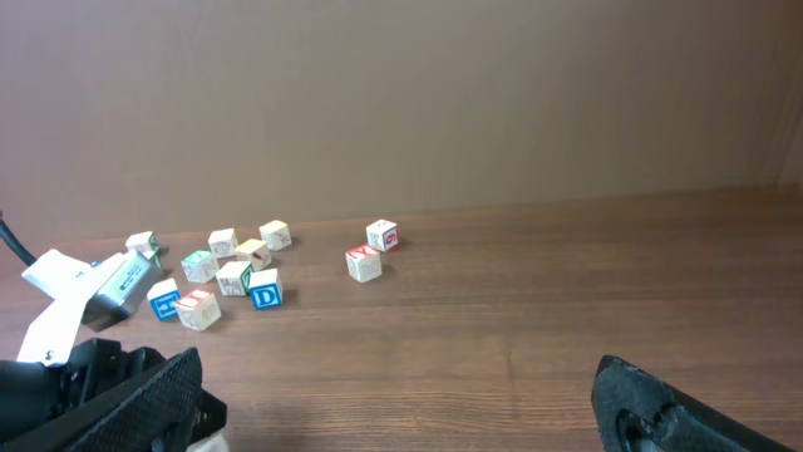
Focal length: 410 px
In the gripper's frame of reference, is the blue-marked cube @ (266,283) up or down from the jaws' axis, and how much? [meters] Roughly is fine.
down by 0.17 meters
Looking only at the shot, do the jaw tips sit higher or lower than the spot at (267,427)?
higher
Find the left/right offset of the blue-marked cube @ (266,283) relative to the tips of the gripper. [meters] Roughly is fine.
left by 0.14 meters
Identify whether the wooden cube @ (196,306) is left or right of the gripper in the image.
left
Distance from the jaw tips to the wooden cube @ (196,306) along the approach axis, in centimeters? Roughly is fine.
27 centimeters
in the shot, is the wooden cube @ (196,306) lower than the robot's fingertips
no
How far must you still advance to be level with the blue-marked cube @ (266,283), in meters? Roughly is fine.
0.30 meters
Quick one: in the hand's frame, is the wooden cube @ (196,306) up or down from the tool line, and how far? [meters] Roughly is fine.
down by 0.18 meters
